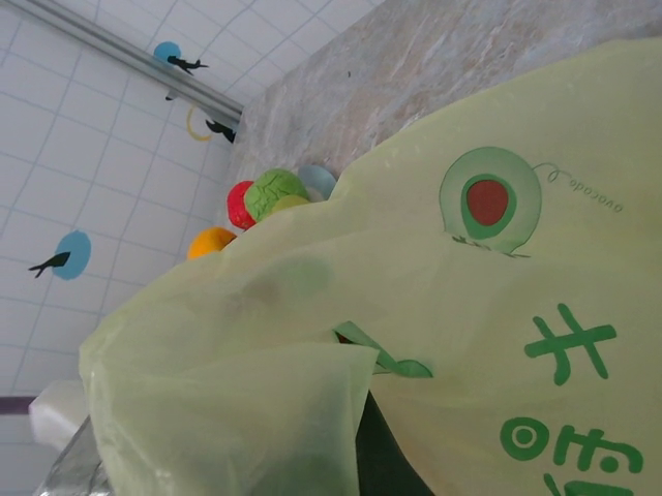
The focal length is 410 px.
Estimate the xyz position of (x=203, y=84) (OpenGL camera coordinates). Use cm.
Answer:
(-26.2, 32.7, -80.0)

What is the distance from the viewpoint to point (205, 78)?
77.7 centimetres

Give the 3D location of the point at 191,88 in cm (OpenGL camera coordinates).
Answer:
(-28.1, 31.5, -79.0)

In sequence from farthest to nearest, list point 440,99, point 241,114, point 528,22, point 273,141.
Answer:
point 241,114 → point 273,141 → point 440,99 → point 528,22

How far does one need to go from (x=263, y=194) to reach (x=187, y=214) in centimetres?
41.1

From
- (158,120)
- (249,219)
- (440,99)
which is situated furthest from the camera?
(158,120)

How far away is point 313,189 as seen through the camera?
18.96 inches

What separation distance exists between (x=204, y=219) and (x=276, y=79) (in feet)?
1.010

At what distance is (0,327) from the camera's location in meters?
0.613

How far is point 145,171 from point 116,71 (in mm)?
184

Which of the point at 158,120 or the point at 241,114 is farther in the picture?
the point at 241,114

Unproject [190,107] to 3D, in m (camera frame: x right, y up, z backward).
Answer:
(-0.291, 0.284, -0.814)

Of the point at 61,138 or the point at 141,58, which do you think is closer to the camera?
the point at 61,138

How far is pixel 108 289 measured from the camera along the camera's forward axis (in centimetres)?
70.5

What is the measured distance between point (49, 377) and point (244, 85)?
612 millimetres

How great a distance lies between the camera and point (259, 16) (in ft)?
1.965

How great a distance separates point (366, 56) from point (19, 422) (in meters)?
0.739

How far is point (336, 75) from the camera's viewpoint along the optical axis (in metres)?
0.541

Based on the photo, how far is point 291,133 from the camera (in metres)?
0.599

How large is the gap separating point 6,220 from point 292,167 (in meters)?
0.463

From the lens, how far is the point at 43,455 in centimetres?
63.5

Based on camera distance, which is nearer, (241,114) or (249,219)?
(249,219)

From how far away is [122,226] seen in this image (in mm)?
725
